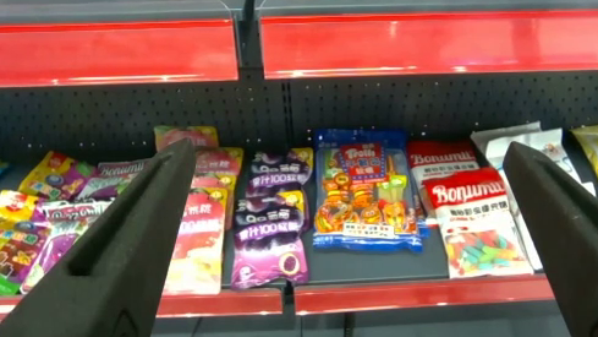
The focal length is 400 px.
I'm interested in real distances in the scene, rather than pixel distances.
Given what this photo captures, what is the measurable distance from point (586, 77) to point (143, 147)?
2.645ft

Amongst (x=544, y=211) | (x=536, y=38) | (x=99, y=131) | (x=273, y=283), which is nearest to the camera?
(x=544, y=211)

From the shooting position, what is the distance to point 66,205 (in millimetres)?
660

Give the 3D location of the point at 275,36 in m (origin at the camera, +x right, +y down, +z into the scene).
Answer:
(-0.014, -0.087, 0.265)

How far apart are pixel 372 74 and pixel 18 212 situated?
673 mm

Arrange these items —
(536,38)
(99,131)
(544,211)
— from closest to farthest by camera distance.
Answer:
(544,211)
(536,38)
(99,131)

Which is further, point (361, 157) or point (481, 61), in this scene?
point (361, 157)

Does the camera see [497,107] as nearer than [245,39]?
No

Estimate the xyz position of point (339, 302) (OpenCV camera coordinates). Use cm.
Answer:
(6.1, 19.7, 57.9)

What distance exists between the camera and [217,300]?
57.7 cm

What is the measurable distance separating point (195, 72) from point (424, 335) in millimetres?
831

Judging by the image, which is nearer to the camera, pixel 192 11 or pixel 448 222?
pixel 192 11

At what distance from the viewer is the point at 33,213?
679 millimetres

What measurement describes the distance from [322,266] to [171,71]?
393 mm

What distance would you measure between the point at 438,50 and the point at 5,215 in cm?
73.5

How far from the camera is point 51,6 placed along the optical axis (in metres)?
0.279

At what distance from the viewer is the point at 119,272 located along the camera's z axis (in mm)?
80

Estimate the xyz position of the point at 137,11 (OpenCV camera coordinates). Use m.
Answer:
(-0.105, -0.102, 0.268)

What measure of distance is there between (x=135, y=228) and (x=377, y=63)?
217 mm

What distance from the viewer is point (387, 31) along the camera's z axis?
0.261 meters

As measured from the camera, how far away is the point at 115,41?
0.271 metres

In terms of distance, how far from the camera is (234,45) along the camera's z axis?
0.270m

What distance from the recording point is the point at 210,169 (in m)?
0.697
